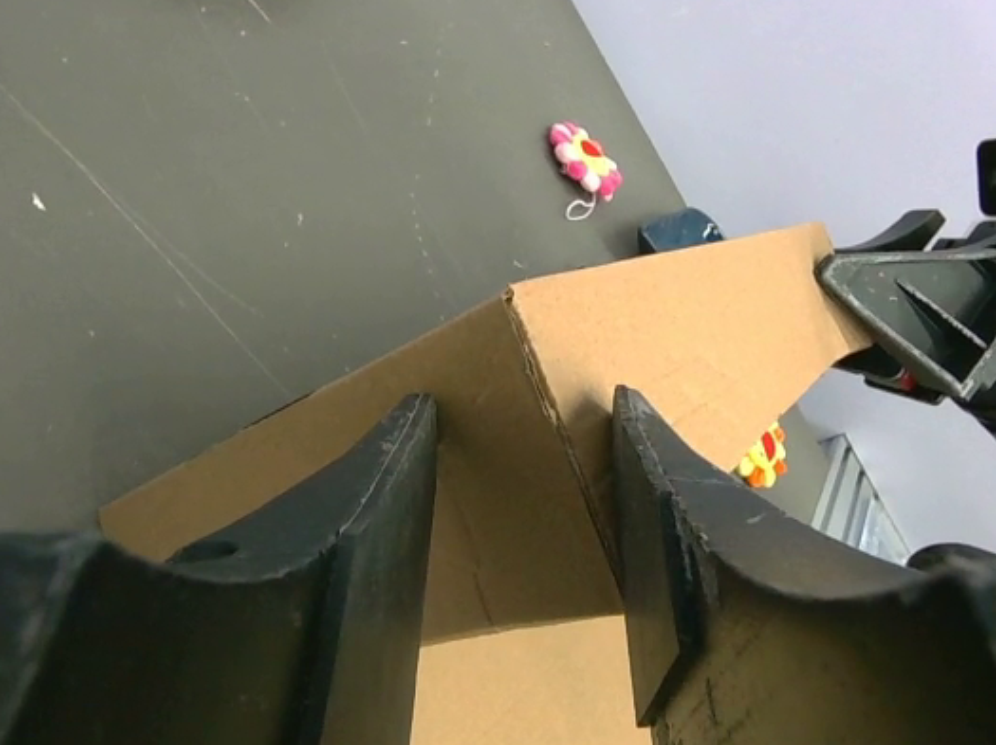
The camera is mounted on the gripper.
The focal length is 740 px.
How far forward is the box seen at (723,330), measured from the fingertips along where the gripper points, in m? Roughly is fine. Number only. 0.05
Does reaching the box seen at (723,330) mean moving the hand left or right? right
